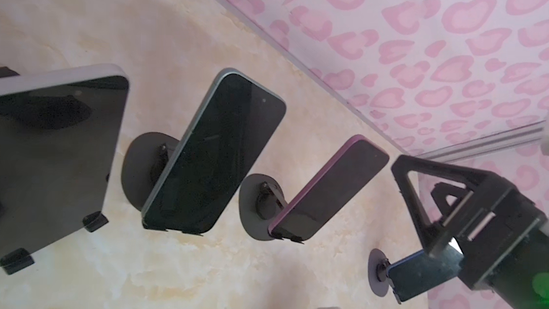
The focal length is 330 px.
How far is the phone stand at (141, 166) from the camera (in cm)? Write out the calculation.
Physical span ≈ 7.0 cm
Opposite edges: (125, 196), (160, 133)
Apparent span = √((160 − 125)² + (196 − 133)²) = 72 px
Distance = focal length × physical span ÷ apparent span = 330 × 7.0 ÷ 72 = 32.1 cm
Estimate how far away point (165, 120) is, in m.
0.35
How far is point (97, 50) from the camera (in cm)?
30.7
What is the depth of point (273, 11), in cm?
49.5
